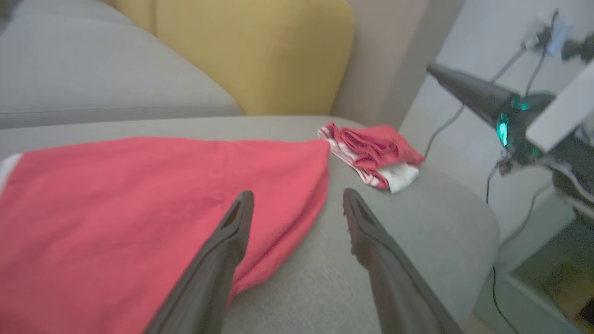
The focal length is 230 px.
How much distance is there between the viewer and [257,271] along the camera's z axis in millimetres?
177

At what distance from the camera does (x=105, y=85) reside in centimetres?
47.1

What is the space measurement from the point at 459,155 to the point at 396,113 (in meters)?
0.274

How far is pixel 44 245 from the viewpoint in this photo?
5.47 inches

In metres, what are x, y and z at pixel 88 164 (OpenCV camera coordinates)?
(-0.186, -0.012, 0.195)

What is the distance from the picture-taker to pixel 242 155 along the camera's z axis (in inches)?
10.24

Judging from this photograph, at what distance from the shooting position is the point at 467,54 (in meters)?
0.731

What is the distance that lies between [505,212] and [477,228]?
49.2cm

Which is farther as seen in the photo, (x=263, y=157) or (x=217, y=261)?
(x=263, y=157)

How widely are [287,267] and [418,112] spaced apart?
90.1 cm

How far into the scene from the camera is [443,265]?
28.8 centimetres

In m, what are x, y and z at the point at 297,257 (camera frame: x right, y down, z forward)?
(0.000, 0.077, 0.219)

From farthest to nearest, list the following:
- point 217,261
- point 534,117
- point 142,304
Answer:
point 534,117
point 142,304
point 217,261

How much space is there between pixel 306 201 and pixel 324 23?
1.857 feet

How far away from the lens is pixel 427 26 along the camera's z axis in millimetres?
642

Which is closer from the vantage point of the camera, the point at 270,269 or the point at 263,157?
the point at 270,269

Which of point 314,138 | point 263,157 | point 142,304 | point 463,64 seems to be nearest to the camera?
point 142,304

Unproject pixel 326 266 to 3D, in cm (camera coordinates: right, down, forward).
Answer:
(2.8, 8.8, 22.2)

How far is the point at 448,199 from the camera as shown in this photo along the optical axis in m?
0.432

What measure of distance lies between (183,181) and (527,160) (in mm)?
297

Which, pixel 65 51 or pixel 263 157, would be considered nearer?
pixel 263 157

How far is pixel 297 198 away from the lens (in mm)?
242

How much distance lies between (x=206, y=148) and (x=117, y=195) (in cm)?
9.2
